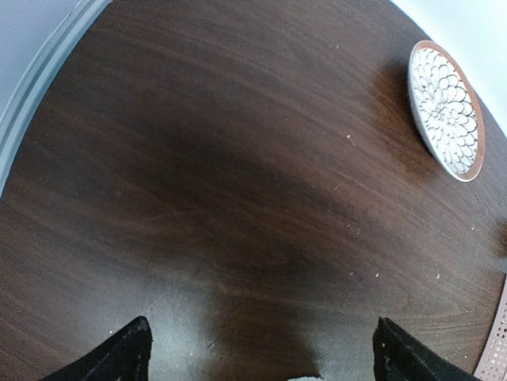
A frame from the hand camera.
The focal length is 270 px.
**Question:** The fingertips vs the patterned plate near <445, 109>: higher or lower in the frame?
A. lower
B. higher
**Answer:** A. lower

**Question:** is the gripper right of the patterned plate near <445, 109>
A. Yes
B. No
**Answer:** B. No

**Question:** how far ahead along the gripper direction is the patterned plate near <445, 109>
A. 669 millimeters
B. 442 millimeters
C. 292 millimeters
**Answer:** C. 292 millimeters

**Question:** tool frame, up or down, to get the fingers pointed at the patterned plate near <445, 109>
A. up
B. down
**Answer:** A. up

